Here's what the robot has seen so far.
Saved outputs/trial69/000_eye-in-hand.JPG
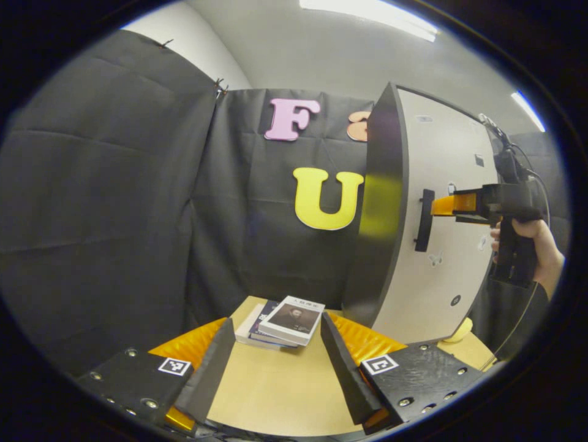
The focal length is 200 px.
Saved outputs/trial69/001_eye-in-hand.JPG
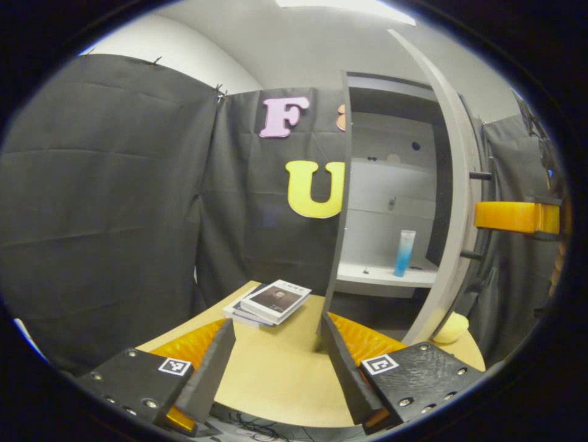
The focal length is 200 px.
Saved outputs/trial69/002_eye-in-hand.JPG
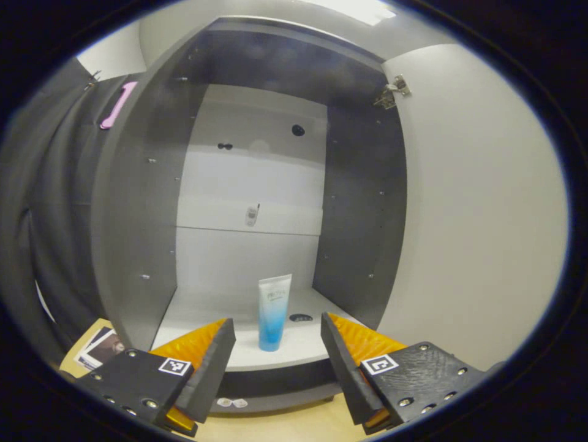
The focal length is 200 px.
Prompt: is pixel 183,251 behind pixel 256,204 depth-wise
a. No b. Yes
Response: a.

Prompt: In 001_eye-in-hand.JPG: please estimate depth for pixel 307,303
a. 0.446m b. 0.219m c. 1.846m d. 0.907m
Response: d.

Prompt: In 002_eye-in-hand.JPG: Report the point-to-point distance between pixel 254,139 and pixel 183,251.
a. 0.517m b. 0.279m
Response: b.

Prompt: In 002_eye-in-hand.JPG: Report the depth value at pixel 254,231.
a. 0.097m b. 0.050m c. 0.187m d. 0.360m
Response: d.

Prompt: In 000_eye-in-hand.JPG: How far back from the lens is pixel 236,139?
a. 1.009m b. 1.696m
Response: a.

